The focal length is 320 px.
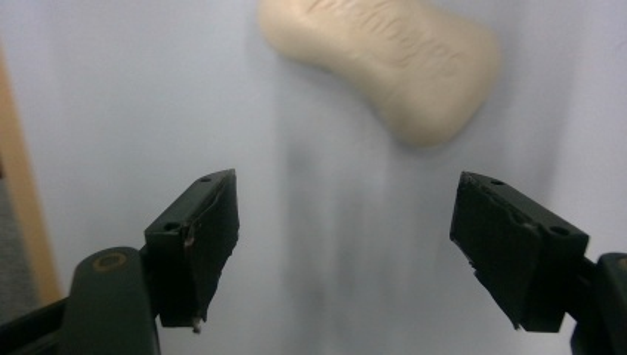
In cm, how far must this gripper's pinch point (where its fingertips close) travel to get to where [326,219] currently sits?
5.3

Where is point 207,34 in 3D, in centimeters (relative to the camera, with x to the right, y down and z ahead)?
(-4.6, -6.2, 13.9)

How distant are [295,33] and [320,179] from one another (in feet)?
0.226

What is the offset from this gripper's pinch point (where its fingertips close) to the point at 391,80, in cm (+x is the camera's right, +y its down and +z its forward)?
(1.9, -4.1, 0.3)

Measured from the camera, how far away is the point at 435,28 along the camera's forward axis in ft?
0.373

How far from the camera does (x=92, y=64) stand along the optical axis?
141 millimetres

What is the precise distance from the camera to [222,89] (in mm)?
145

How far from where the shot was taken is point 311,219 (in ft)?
0.534

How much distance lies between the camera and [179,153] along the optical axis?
152 millimetres

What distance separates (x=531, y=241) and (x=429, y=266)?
0.110 metres

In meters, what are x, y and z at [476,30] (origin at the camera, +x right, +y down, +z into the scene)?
(0.063, -0.056, 0.122)

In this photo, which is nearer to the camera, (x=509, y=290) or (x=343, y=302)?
(x=509, y=290)

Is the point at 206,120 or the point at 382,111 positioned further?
the point at 206,120

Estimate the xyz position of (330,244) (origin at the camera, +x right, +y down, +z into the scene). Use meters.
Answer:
(0.009, 0.035, 0.167)

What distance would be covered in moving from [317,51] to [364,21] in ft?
0.062

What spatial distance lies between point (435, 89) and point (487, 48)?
0.095 ft

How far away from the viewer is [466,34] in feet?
0.389

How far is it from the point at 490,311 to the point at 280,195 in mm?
136

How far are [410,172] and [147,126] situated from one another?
0.127m

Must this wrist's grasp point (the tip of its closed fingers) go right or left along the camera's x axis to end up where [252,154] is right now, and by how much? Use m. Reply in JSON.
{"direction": "left", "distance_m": 0.038}

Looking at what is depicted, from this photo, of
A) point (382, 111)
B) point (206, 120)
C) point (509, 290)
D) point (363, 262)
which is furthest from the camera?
point (363, 262)

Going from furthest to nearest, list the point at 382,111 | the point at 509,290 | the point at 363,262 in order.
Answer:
the point at 363,262 > the point at 382,111 > the point at 509,290

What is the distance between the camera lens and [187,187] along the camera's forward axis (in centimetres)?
15.7

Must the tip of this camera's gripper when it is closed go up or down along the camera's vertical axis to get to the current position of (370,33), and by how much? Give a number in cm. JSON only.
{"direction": "up", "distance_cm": 5.6}

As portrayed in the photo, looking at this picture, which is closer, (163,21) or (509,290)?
(509,290)

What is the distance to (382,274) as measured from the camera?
17.2 centimetres

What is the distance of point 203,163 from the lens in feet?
0.505
